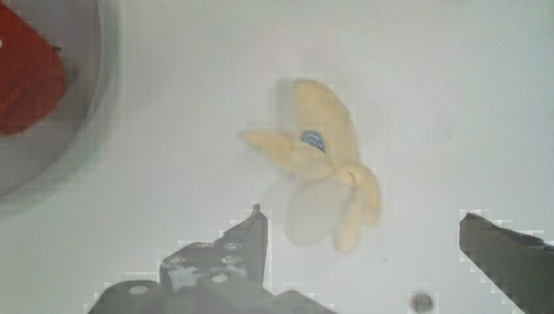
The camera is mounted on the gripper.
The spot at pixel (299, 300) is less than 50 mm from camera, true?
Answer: No.
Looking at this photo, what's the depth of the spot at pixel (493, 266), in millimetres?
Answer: Approximately 144 mm.
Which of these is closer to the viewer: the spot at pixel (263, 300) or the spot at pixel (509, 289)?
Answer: The spot at pixel (263, 300).
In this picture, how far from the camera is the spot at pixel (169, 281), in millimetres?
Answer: Approximately 103 mm.
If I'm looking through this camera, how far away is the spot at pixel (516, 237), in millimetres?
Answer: Approximately 136 mm.
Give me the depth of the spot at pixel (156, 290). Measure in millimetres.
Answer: Approximately 96 mm.
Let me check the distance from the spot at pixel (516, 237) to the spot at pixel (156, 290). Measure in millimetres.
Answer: Approximately 116 mm.
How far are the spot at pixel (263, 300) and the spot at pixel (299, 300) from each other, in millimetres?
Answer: Approximately 10 mm.
